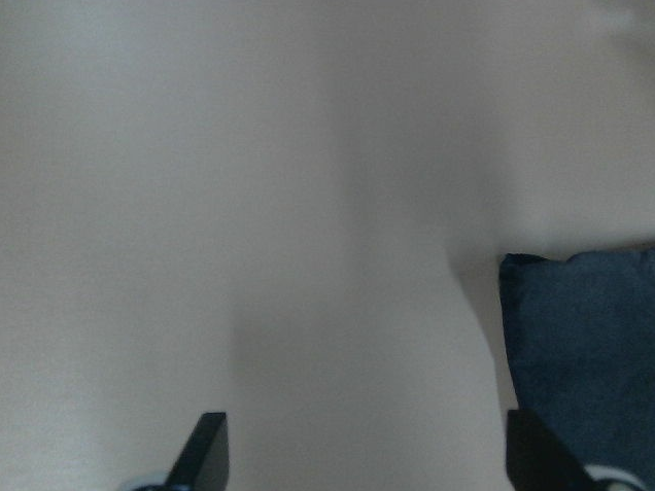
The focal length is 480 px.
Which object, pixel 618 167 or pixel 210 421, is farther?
pixel 618 167

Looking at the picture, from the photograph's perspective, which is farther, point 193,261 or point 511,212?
point 511,212

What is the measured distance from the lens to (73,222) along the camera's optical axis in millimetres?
251

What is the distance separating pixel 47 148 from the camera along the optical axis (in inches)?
10.20

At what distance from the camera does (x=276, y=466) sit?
0.237m

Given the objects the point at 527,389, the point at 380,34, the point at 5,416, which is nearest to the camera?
the point at 5,416

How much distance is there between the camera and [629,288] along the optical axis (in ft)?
0.946

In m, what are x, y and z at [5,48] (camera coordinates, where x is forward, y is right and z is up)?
(0.270, -0.182, 0.111)

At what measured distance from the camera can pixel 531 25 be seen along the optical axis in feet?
1.116

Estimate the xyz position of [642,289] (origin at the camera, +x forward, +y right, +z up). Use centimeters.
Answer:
(28.9, 19.1, -2.7)

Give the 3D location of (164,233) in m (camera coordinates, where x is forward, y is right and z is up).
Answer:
(0.258, -0.088, 0.007)

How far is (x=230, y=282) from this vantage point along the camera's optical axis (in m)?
0.258

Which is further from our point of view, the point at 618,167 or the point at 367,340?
the point at 618,167

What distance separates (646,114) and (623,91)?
0.023 meters

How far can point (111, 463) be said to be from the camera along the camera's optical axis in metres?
0.224

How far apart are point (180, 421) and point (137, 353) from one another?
40mm

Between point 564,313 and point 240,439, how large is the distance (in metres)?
0.195

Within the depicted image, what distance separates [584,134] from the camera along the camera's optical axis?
0.327 meters

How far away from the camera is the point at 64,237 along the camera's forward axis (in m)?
0.248

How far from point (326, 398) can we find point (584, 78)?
0.284 meters

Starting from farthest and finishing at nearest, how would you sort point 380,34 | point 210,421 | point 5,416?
point 380,34 > point 5,416 > point 210,421

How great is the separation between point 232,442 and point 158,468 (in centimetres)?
3.6

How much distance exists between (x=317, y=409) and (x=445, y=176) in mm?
159
